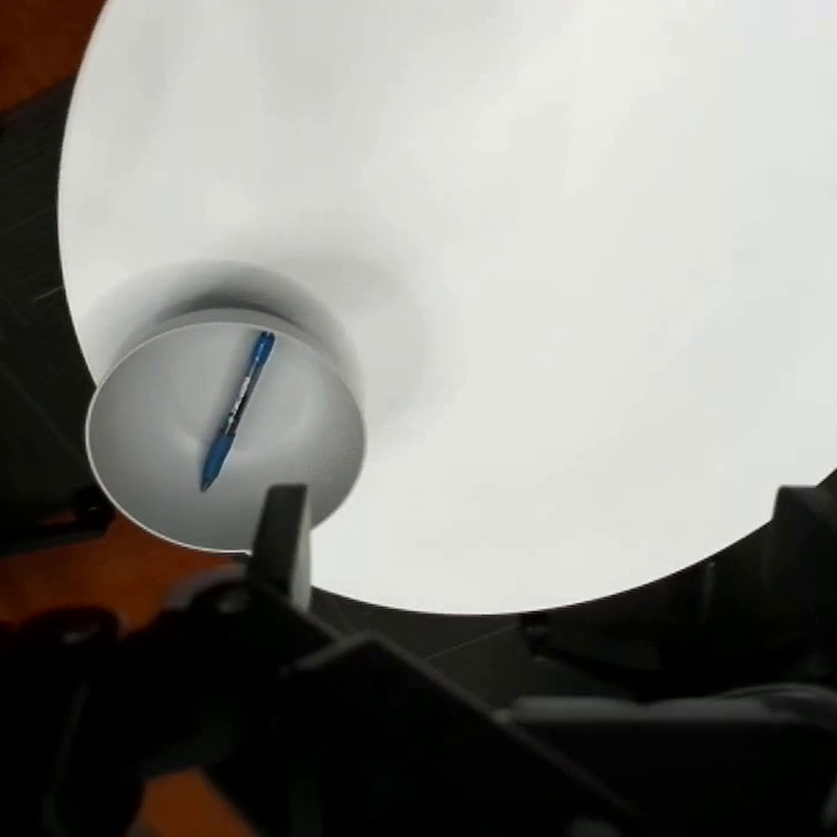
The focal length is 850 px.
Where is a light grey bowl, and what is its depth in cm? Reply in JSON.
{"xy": [149, 453], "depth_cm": 56.6}
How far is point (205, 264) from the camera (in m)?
0.530
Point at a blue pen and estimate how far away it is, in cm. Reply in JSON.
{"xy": [234, 416], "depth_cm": 58.0}
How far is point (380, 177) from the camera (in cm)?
51.2
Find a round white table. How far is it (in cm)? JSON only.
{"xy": [613, 292], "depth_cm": 56.7}
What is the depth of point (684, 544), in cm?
70.9
